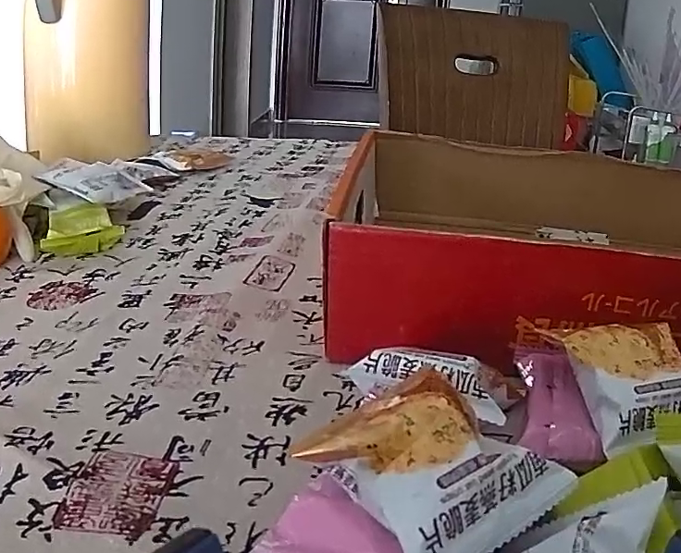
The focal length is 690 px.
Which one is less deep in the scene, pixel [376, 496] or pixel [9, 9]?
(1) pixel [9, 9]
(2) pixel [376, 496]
2

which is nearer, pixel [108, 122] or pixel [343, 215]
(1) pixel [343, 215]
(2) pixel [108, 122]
1

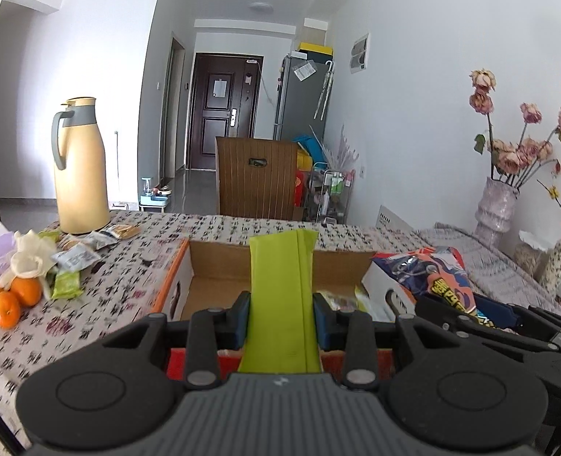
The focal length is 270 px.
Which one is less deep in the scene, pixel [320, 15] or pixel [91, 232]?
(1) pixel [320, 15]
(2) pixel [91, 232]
2

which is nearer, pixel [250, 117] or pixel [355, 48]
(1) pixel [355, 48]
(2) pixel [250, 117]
1

